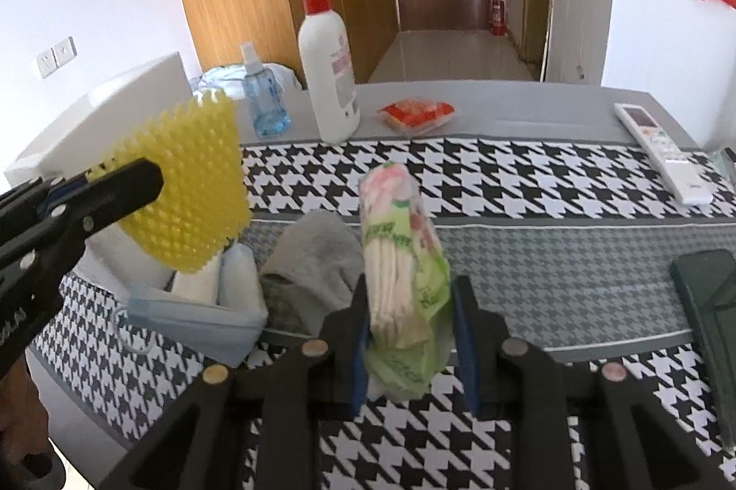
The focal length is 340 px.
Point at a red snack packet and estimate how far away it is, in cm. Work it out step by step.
Location: (411, 116)
Endpoints: (387, 124), (449, 104)
Size in pixels = sqrt((449 - 387)^2 + (124 - 104)^2) = 65 px
Actual size: about 7.4 cm
Depth = focal length * actual size / size in pixels = 340 * 7.4 / 65 = 38.7 cm
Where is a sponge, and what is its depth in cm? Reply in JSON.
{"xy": [201, 207], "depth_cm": 13.7}
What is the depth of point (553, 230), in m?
0.25
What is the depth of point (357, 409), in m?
0.07
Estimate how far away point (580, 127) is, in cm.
36.6
